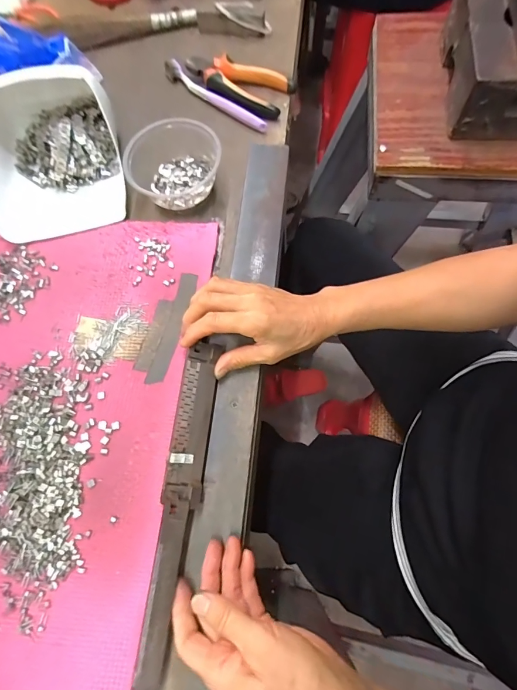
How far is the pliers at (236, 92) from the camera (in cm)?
48.3
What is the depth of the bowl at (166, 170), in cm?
42.0
